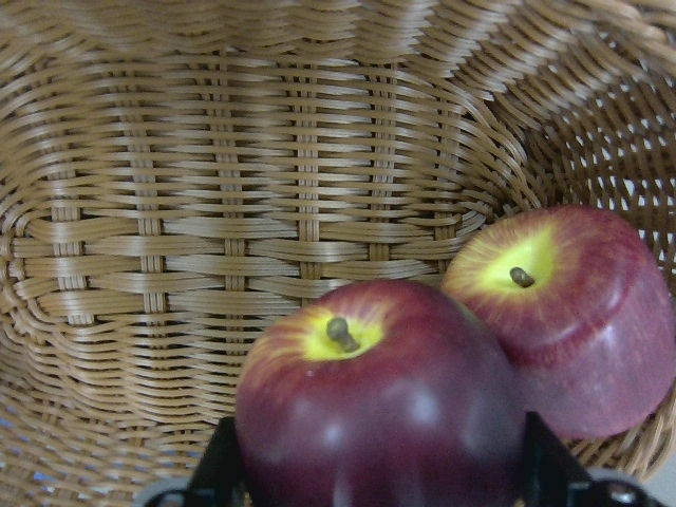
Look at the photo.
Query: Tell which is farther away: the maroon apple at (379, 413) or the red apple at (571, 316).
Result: the red apple
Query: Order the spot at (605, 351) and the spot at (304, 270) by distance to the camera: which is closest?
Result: the spot at (605, 351)
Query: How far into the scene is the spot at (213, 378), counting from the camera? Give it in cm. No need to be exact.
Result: 22 centimetres
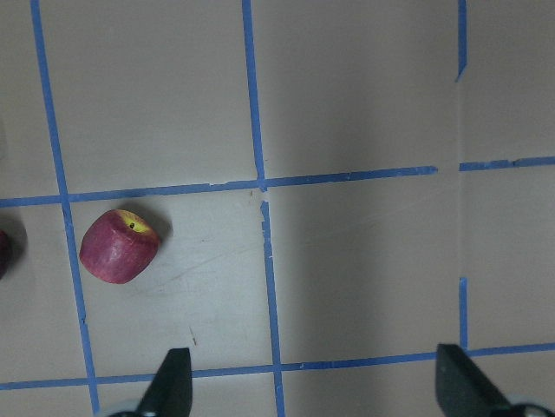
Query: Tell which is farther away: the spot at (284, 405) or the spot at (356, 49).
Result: the spot at (284, 405)
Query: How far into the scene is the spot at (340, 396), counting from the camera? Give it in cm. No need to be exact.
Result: 55 centimetres
